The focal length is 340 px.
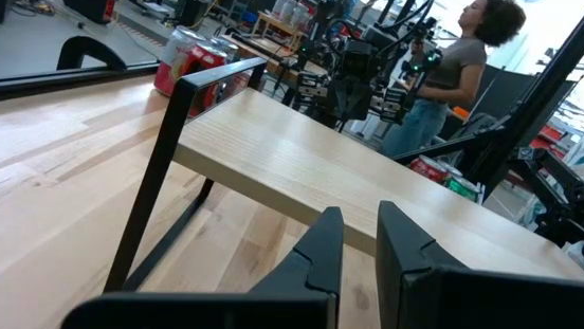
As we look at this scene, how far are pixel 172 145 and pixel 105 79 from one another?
1.571ft

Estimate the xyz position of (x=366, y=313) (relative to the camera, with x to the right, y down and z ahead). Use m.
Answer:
(0.083, 0.166, 0.376)

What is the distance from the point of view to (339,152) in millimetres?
330

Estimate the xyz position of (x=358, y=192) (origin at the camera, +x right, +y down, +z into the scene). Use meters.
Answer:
(0.051, 0.021, 0.263)

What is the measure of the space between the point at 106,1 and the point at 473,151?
4526mm

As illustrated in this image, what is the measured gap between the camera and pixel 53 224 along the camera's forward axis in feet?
0.990

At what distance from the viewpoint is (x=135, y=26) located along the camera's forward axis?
14.769 ft

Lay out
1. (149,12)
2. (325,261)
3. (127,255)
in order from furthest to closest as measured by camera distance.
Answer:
(149,12), (127,255), (325,261)

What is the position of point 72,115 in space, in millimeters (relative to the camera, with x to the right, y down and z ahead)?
(-287, -64, 463)

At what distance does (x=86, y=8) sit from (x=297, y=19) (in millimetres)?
3031

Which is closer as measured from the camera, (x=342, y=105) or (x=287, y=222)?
(x=287, y=222)

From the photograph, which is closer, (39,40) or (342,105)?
(342,105)

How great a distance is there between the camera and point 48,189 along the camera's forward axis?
1.096 feet

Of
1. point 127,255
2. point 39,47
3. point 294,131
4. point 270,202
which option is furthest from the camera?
point 39,47

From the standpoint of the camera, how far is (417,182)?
36.9 cm

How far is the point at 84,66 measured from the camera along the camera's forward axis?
0.632 metres

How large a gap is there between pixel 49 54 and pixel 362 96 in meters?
2.998

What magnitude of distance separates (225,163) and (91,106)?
1.315 ft

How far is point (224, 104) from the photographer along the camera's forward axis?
0.305 meters

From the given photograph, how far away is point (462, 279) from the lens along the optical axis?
0.138ft

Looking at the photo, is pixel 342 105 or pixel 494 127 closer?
pixel 342 105

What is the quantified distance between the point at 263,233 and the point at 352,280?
0.124 metres

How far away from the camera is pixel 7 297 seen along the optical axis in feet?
0.773
